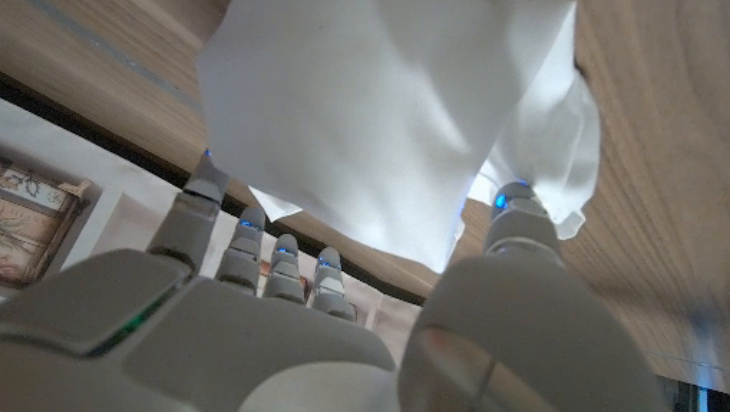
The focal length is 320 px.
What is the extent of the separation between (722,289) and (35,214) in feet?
2.057

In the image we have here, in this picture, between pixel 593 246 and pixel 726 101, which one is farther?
pixel 593 246

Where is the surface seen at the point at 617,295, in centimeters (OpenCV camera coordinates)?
(24.4, 8.1, 31.9)

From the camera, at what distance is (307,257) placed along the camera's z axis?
52.4 centimetres

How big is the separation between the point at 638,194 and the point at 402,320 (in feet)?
1.854

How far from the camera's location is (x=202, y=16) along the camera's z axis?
163 mm

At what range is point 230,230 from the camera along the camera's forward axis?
44.5cm

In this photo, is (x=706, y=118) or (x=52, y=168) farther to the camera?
(x=52, y=168)

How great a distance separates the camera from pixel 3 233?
314 millimetres

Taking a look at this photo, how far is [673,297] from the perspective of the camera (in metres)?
0.283

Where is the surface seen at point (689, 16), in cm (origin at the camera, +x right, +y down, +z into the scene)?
(9.5, -5.1, 10.2)

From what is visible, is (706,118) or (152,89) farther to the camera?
(152,89)

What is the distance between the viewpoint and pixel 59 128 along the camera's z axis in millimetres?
337

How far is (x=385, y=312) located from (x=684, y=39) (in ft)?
2.056

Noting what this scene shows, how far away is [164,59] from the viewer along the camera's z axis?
20.8cm

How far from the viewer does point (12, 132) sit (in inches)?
12.38

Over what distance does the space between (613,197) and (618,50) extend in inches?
3.94
